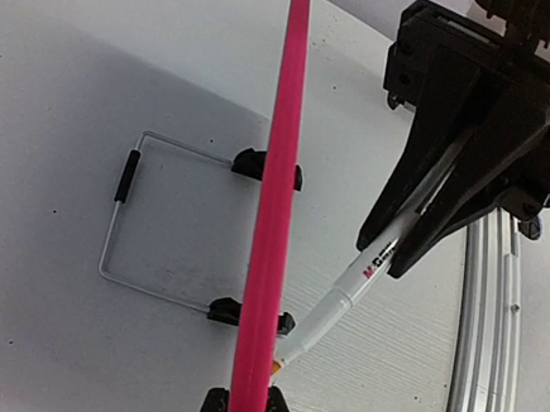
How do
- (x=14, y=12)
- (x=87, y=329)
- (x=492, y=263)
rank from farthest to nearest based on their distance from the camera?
(x=492, y=263), (x=14, y=12), (x=87, y=329)

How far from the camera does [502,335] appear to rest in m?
0.467

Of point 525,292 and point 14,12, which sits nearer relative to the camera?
point 14,12

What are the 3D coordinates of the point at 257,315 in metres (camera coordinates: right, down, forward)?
(-0.003, 0.019, 0.072)

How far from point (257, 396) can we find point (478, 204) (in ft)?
0.459

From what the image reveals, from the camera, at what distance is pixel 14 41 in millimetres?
405

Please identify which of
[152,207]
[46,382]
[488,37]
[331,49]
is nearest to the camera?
[488,37]

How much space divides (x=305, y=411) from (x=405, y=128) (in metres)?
0.417

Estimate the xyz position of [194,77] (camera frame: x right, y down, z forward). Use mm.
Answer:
(-94, -150, 482)

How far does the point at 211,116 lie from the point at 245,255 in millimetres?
164

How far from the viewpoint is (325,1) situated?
70.5 centimetres

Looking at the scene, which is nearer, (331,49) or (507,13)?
(507,13)

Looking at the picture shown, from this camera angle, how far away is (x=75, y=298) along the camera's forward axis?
314 millimetres

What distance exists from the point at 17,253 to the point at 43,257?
0.077 ft

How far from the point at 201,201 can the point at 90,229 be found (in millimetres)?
109

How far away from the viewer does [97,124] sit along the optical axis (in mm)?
399

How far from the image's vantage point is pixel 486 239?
21.32 inches

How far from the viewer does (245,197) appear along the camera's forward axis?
42.9 cm

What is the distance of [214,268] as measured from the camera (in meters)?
0.378

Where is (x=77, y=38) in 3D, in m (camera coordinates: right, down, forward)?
(-0.231, -0.196, 0.442)

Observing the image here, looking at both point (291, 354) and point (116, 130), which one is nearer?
point (291, 354)

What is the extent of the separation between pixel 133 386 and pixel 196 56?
38.1cm

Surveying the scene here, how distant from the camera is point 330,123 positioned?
0.536 m
